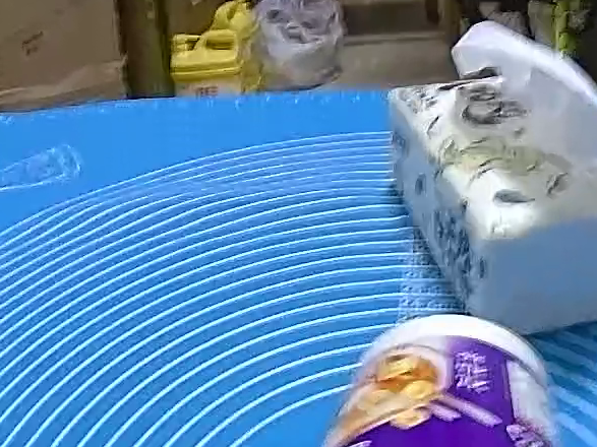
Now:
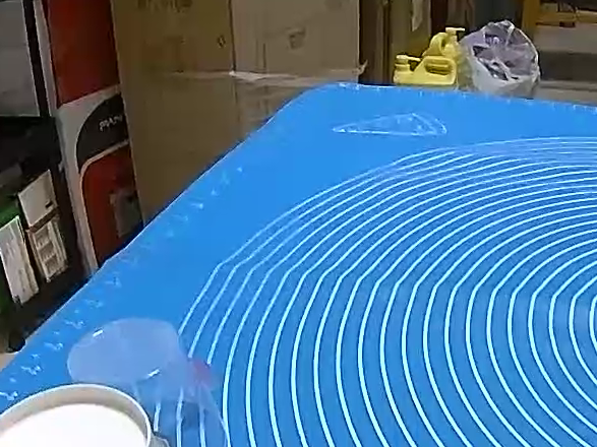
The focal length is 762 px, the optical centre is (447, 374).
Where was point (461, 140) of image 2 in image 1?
[101, 181]
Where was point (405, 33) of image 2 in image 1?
[183, 9]
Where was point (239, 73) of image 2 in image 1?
out of view
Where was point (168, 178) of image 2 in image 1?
out of view
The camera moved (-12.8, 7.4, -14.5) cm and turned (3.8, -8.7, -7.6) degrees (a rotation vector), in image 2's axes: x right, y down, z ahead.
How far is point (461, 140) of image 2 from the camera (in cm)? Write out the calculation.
Match in image 1: (101, 181)
Lens distortion: too large to triangulate
Estimated depth ≈ 54.0 cm
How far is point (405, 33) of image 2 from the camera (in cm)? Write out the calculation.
Match in image 1: (183, 9)
Lens distortion: too large to triangulate
Estimated depth ≈ 159.5 cm
